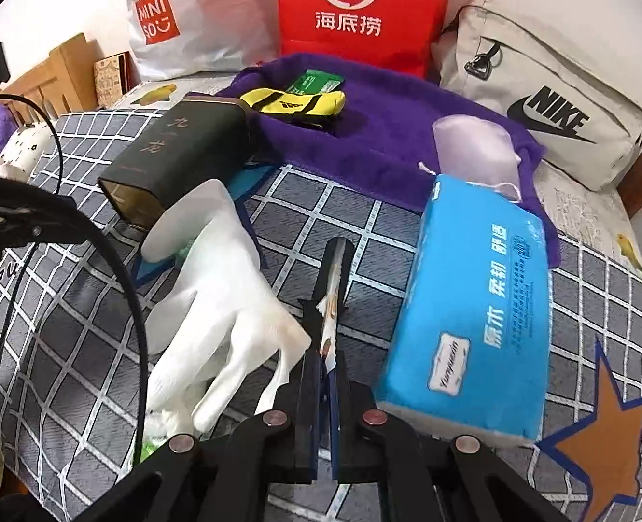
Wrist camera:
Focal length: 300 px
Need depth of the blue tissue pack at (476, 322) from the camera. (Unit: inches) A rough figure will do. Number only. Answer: 5
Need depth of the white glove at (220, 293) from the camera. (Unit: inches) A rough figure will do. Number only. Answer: 6
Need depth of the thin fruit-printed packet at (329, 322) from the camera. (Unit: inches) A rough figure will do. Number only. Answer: 6
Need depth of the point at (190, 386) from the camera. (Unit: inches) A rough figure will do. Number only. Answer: 5
